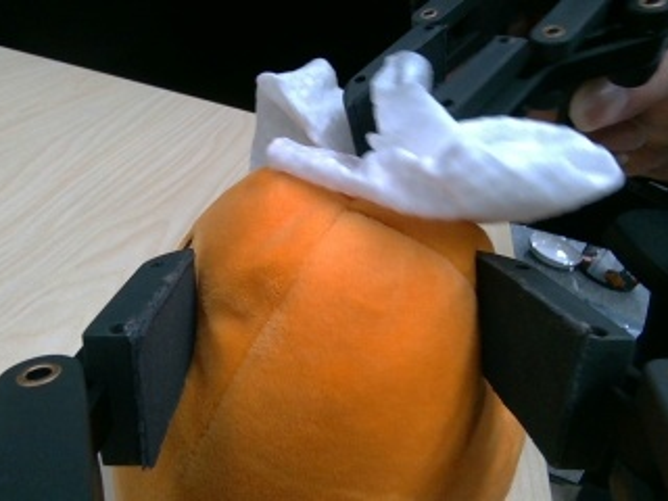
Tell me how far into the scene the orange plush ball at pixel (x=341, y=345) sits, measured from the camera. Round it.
8 centimetres.
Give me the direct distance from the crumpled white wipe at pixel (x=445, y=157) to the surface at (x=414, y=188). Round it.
1 centimetre.
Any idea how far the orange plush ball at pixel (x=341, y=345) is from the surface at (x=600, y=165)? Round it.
6 centimetres.
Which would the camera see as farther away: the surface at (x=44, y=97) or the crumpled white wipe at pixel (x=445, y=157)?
The surface at (x=44, y=97).
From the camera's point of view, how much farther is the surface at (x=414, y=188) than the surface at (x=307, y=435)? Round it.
3 centimetres.
